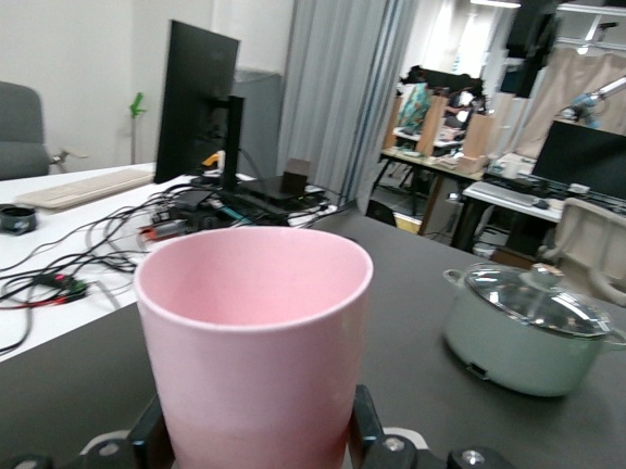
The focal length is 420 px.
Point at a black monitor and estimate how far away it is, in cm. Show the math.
Location: (578, 154)
Opposite edges: (583, 185), (597, 130)
Apparent span = sqrt((597 - 583)**2 + (185 - 130)**2) = 57 px
Real span ~ 28.6 cm
Distance = focal length * real span / apparent span = 420 * 28.6 / 57 = 210.7 cm
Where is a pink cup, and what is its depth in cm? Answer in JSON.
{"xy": [252, 312], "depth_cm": 15.9}
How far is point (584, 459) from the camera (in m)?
0.593
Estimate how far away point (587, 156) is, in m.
2.226
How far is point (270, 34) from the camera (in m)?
2.362
